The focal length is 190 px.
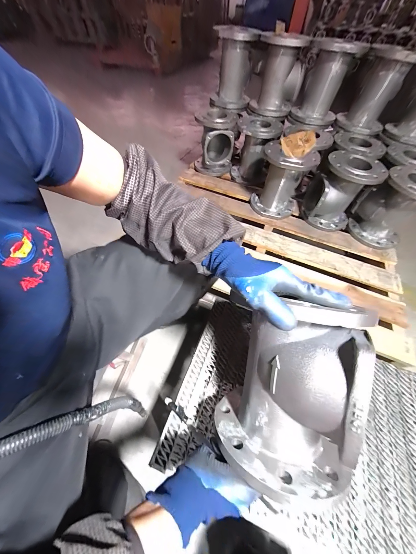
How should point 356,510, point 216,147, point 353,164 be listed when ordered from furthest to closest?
point 216,147, point 353,164, point 356,510

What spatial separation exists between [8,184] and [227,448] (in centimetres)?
40.1

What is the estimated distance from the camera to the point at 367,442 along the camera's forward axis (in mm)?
409

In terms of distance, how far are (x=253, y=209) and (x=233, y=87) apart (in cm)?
63.3

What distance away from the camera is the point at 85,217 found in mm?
991

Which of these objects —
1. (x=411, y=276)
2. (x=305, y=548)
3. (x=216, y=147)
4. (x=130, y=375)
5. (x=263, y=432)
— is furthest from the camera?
(x=216, y=147)

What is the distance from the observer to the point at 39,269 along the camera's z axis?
0.191 m

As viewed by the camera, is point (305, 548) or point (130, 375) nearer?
point (305, 548)

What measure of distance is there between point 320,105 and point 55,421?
150.5cm

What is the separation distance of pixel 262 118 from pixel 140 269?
102.1cm

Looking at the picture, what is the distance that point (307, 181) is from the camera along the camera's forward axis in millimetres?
1041

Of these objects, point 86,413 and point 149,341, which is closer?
point 86,413

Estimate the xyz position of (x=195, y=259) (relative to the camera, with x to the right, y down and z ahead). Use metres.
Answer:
(-0.018, -0.024, 0.264)

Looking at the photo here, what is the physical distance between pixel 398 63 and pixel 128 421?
147.2cm

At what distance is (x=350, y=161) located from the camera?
2.317 feet

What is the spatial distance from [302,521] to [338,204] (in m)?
0.957

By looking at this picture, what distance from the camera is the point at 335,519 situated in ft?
1.134

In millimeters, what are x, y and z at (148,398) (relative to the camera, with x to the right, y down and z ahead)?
(-187, 384, 600)

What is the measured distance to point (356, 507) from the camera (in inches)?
14.01

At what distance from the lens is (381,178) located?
671mm

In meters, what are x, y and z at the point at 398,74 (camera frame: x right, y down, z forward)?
(0.700, -0.745, 0.701)

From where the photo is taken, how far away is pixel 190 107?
2.077m
